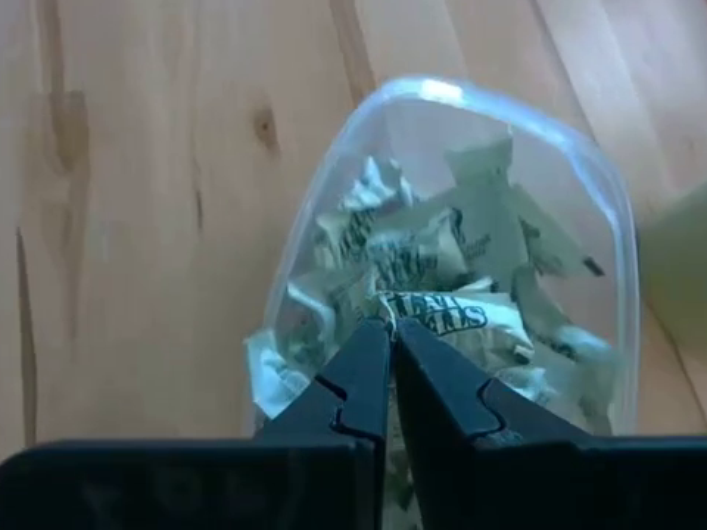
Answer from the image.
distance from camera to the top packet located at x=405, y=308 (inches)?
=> 4.6 in.
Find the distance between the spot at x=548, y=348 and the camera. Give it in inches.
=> 4.9 in.
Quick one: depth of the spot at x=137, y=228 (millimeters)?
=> 159 mm.
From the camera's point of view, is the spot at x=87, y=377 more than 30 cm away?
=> No.
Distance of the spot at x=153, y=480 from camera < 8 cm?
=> Yes.
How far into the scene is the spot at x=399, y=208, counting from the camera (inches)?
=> 5.6 in.
